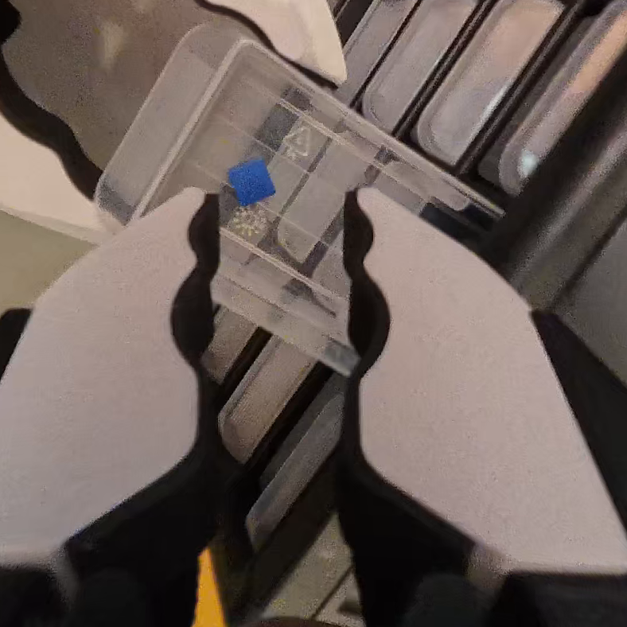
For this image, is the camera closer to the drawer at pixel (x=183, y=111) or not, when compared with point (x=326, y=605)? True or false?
True.
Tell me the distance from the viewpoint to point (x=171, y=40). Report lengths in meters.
That's 0.289 m.
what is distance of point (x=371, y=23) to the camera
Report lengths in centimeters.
26.5 cm, roughly.
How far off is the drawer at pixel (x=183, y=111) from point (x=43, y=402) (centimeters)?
Approximately 8.2 cm.
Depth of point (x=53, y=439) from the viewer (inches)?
2.9 in or so.
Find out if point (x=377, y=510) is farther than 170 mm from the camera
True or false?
False.
